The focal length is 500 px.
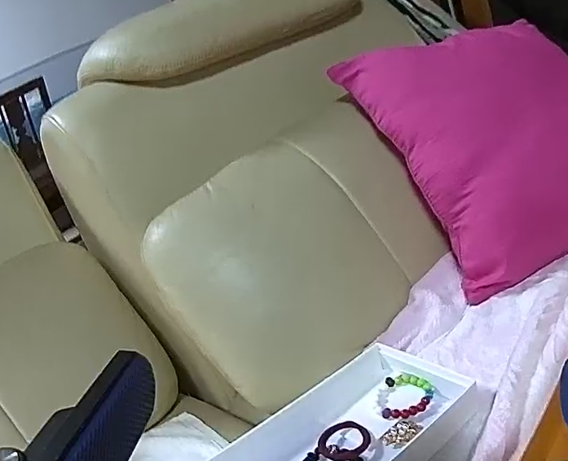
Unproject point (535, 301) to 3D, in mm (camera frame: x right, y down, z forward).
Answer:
(281, 83, 510)

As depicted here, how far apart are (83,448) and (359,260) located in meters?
0.528

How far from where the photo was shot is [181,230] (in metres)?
0.591

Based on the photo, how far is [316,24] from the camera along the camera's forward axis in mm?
802

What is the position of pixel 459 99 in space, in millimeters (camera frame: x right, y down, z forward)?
(218, -165, 588)

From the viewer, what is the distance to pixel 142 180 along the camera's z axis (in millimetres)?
633

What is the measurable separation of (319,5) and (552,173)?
0.479 meters

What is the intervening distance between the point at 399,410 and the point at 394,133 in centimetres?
34.3

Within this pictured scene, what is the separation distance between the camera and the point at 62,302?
0.618 meters

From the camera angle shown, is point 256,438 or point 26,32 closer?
point 256,438

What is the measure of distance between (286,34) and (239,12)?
0.095 meters

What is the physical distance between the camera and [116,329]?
0.637 metres

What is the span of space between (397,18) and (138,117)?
59.2 cm

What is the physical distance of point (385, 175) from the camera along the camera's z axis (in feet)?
2.108

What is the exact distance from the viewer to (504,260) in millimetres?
546

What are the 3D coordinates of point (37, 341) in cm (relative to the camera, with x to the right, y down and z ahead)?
(-31.3, 13.9, 56.5)

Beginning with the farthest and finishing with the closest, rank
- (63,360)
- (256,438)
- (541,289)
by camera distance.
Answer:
(63,360)
(541,289)
(256,438)

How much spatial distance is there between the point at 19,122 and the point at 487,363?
7.314 ft

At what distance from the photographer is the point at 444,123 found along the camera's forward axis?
0.583m

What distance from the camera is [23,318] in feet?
1.894

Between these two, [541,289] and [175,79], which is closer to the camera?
[541,289]

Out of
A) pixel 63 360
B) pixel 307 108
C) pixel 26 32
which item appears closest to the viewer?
pixel 63 360

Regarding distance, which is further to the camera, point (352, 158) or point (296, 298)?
point (352, 158)
